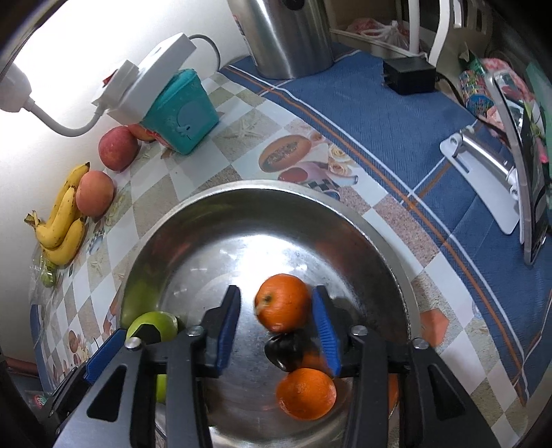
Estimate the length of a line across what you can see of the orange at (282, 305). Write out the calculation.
True span ~ 3.5 cm
Opposite edges: (282, 273), (282, 333)
Span in pixels = 333 - 273 = 60 px
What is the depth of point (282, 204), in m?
0.145
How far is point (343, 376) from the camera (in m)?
0.063
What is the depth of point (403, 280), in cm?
10.0
